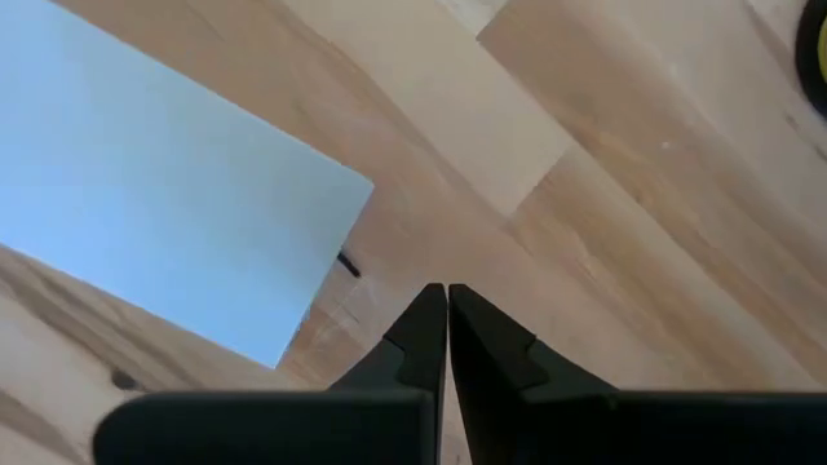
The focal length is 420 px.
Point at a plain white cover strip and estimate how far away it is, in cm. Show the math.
Location: (168, 199)
Edges: (86, 281), (193, 83)
Size in the image = √((193 - 86)² + (281 - 83)²) = 225 px
Physical size ≈ 7.4 cm
Depth = focal length × physical size / size in the image = 420 × 7.4 / 225 = 13.8 cm
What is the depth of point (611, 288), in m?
0.160
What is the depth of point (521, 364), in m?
0.064
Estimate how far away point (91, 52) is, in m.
0.133
